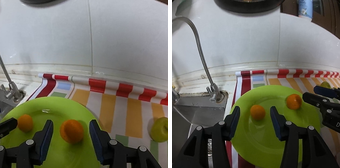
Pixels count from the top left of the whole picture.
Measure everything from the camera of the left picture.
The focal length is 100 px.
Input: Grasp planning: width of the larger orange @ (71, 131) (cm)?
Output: roughly 3.9cm
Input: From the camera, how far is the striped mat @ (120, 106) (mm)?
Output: roughly 222mm
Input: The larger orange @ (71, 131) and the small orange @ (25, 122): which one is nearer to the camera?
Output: the larger orange
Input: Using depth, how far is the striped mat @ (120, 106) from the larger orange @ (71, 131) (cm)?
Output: roughly 13.6cm
